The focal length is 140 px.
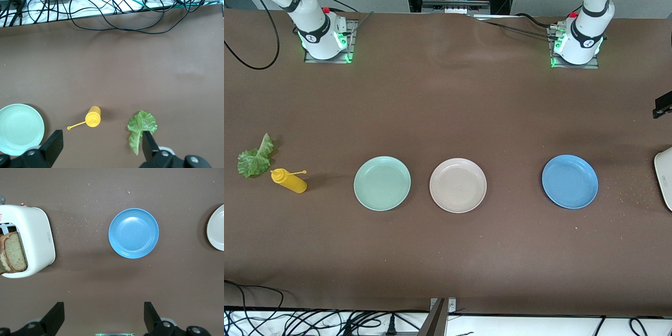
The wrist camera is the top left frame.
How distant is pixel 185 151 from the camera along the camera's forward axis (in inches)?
22.96

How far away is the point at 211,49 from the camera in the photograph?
60.0 centimetres

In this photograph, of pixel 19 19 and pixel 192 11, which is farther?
pixel 192 11

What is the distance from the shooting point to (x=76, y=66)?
56.1 centimetres

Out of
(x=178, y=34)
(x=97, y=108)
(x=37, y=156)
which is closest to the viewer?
(x=37, y=156)

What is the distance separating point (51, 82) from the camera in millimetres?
554

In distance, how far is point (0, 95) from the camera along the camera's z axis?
1.772ft

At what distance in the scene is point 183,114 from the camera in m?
0.586

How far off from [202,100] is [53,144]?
0.651 meters

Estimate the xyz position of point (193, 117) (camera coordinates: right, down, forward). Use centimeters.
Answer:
(35.2, 14.7, 58.8)

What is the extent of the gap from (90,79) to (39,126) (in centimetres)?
27.4

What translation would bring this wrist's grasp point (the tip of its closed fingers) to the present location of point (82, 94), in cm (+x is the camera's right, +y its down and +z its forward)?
(-11.4, -2.0, 39.7)

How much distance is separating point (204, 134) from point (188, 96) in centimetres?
18.1

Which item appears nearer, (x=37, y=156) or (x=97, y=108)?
(x=37, y=156)

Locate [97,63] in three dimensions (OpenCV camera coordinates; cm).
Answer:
(-6.6, -8.7, 56.7)

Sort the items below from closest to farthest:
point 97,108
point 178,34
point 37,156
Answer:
point 37,156 < point 97,108 < point 178,34

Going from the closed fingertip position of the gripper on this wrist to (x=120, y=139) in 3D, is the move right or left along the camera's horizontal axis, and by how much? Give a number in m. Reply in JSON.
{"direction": "right", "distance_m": 0.044}

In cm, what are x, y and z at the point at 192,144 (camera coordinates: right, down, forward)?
(34.8, 26.0, 58.6)

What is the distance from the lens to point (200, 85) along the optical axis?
593 mm

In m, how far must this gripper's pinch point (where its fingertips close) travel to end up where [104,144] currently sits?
0.443

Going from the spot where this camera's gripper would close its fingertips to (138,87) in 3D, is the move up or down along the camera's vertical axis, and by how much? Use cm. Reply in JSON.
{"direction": "up", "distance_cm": 4.8}

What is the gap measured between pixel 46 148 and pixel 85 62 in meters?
0.478

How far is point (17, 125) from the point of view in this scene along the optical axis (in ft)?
1.756

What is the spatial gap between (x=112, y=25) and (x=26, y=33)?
0.354m

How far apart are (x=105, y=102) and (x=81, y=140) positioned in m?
0.186

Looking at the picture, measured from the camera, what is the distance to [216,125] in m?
0.594
